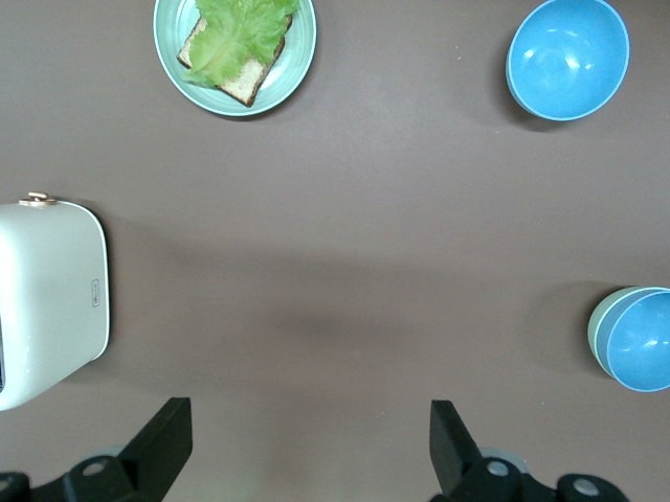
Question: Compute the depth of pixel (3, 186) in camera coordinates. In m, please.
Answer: 0.558m.

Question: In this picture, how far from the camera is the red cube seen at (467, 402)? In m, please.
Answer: Not in this picture.

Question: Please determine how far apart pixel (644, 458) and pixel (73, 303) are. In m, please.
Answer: 0.832m.

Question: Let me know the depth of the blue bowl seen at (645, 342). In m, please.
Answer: 0.556m.

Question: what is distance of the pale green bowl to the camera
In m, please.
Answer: 0.532m.

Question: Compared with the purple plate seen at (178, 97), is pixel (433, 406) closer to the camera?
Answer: Not visible.

